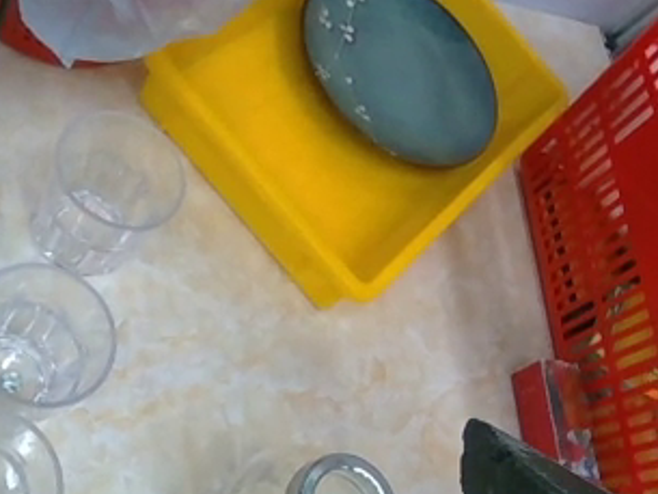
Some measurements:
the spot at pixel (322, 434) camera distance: 60.7 centimetres
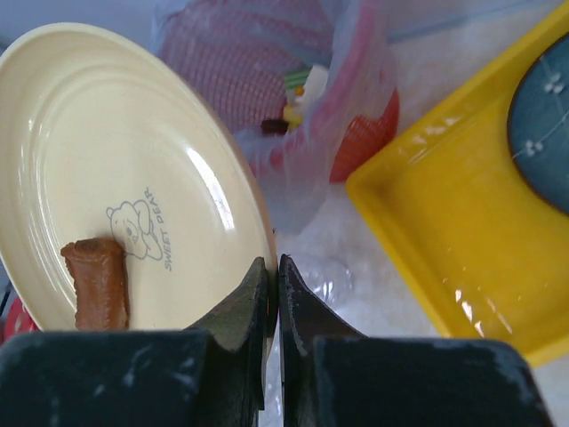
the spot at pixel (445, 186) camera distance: 40.2 centimetres
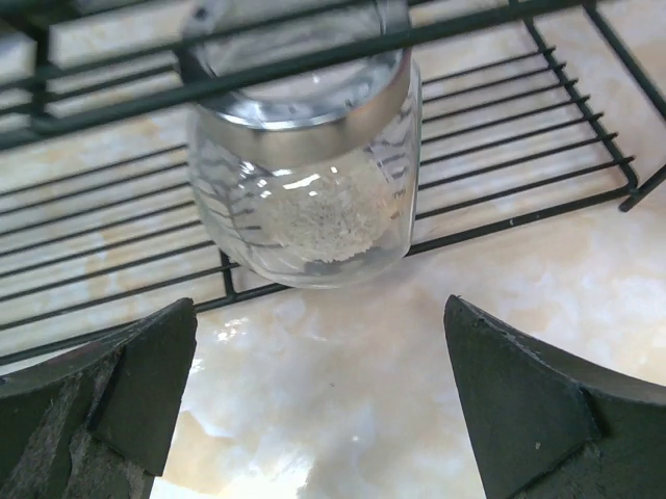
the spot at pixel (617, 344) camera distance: 18.9 centimetres
